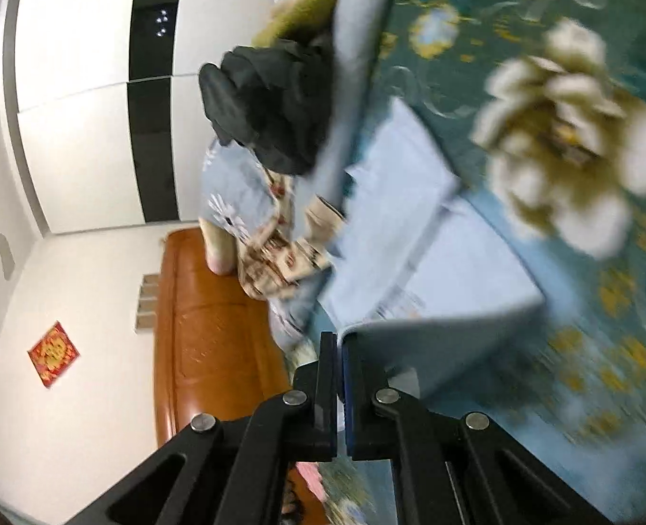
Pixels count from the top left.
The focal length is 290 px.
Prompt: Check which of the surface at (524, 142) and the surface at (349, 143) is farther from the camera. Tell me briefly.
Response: Farther: the surface at (349, 143)

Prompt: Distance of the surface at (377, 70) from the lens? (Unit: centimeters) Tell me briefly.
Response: 35.6 centimeters.

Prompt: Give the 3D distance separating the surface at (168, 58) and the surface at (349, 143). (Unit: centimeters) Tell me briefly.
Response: That's roughly 153.6 centimeters.

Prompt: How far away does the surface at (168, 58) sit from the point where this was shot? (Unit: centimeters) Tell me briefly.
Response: It's roughly 118.7 centimeters from the lens.

